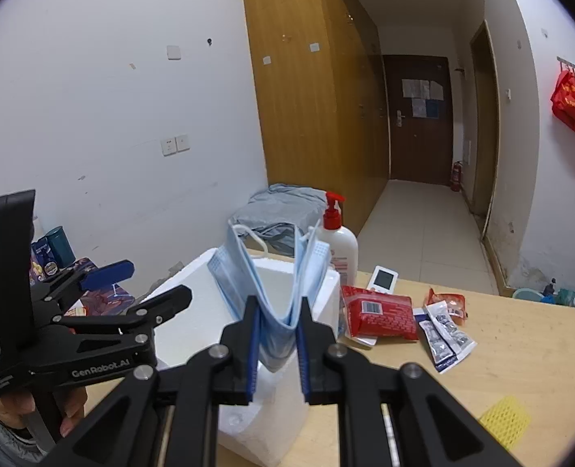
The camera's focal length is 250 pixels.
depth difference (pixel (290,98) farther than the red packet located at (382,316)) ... 116 cm
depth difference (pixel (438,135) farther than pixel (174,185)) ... 186 cm
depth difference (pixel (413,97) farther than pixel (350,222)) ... 104 cm
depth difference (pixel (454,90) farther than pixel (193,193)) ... 127 cm
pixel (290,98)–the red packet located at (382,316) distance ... 154 cm
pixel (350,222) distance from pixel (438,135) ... 249 cm
